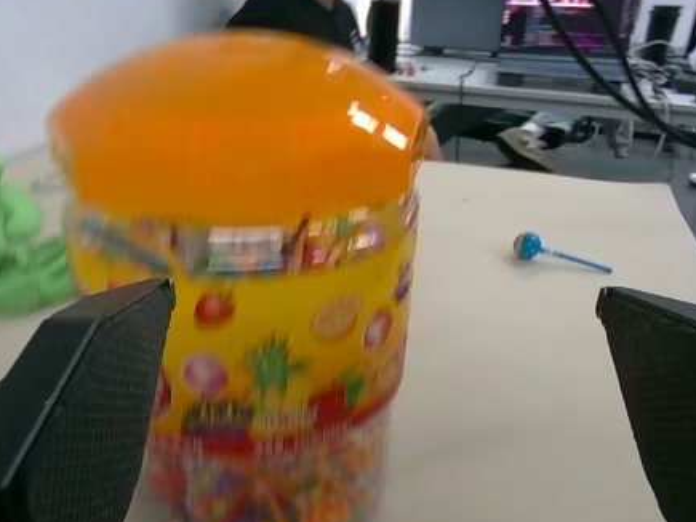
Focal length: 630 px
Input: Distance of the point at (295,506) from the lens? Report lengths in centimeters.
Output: 25.5
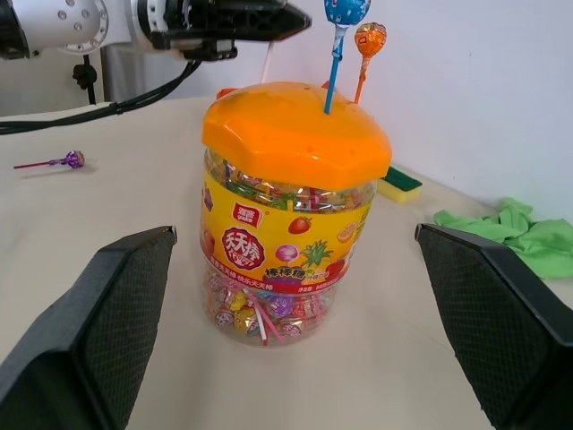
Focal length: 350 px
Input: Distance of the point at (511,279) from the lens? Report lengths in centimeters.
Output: 6.6
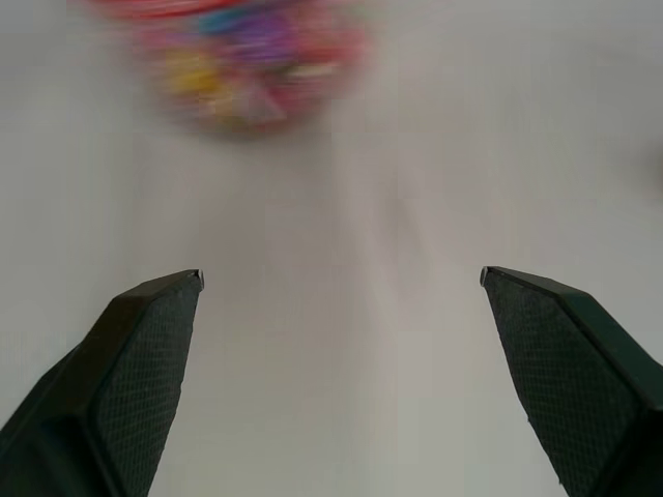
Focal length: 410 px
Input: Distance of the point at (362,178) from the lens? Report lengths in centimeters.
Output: 20.8
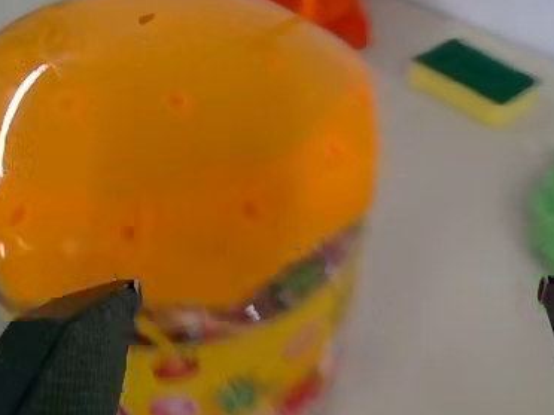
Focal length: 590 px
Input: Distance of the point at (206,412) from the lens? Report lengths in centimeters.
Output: 21.3
